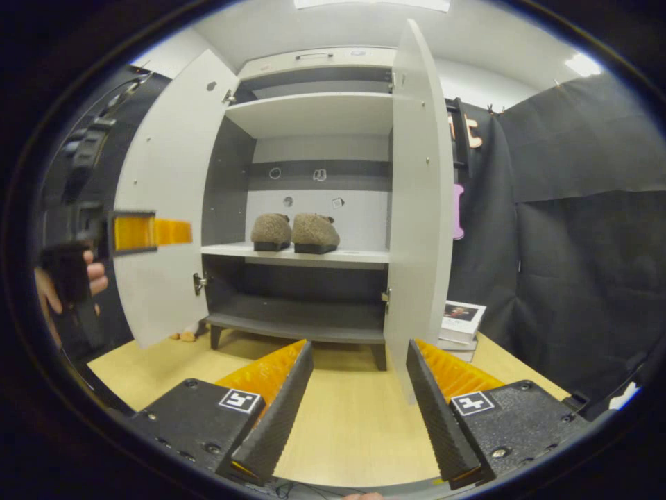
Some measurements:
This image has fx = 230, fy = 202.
Prompt: Please determine how far apart the spot at 275,186 and the spot at 485,265 are. Measure in centimetres. Answer in a sentence.
Response: The segment joining the spot at 275,186 and the spot at 485,265 has a length of 100.3 centimeters.

Prompt: The spot at 275,186 is it farther from camera than the spot at 352,94? Return a boolean.
Response: true

Prompt: the spot at 434,203 further than 10 centimeters from cam
Return a boolean.
Response: true

Prompt: Which is farther out, the spot at 209,362 or the spot at 485,265? Answer in a sentence.
Response: Measured from the camera, the farther of the spot at 209,362 and the spot at 485,265 is the spot at 485,265.

Prompt: Any idea how far the spot at 352,94 is from the spot at 434,203 (centimetres)? Answer in a sentence.
Response: Taking depth into account, the spot at 352,94 and the spot at 434,203 are 45.9 centimeters apart.

Prompt: distance from camera to the spot at 531,298 (centimetres)? Answer in a sentence.
Response: By my estimate, the spot at 531,298 is 73.1 centimeters from the camera.

Prompt: Tell me the distance from the viewpoint to the spot at 488,255. Measure in centimetres. Answer in a sentence.
Response: The distance between the lens and the spot at 488,255 is 87.0 centimeters.

